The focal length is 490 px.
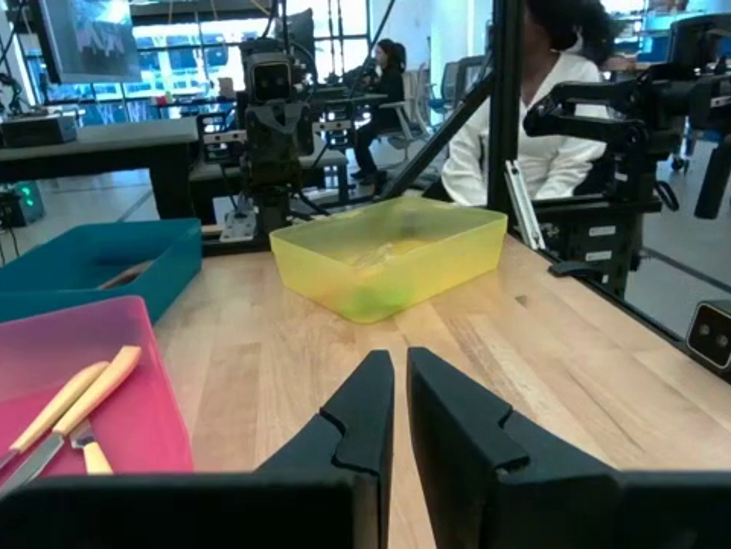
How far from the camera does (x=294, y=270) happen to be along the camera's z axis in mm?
587

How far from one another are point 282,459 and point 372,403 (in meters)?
0.021

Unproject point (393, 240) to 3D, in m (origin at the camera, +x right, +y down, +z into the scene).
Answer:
(0.042, -0.052, 0.750)

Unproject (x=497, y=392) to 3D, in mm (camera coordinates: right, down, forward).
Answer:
(105, 95, 398)

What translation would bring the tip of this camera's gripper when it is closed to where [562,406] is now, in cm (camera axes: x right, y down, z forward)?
(14.3, 8.0, 26.8)

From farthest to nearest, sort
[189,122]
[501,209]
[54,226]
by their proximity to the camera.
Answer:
[54,226]
[189,122]
[501,209]

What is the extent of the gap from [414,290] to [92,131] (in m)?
0.988

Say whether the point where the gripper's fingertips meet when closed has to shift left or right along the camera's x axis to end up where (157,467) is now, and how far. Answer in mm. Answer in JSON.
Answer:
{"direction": "left", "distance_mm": 150}

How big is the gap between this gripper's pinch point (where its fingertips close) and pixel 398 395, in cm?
30.3

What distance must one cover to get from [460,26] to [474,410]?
16.271 feet

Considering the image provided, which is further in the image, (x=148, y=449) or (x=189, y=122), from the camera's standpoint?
(x=189, y=122)

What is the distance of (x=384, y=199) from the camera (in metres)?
0.760

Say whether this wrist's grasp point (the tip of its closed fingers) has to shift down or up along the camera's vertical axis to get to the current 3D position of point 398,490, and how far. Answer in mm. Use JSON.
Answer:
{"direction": "down", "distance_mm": 116}

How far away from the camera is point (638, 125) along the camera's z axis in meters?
0.747

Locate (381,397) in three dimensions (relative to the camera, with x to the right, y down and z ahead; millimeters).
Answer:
(3, 20, 80)

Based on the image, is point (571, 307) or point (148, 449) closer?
point (148, 449)

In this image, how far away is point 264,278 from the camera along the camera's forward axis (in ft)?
2.135

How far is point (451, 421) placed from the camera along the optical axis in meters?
0.073

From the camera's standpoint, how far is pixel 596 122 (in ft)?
2.414

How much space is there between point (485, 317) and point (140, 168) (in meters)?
0.838

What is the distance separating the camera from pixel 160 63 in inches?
140.15

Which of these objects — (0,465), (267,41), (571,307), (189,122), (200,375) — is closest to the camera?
(0,465)

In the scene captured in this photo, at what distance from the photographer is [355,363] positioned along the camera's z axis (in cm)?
45.0

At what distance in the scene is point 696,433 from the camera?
34.3 cm

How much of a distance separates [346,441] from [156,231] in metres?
0.701

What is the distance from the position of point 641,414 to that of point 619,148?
22.32 inches

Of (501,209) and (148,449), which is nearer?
(148,449)
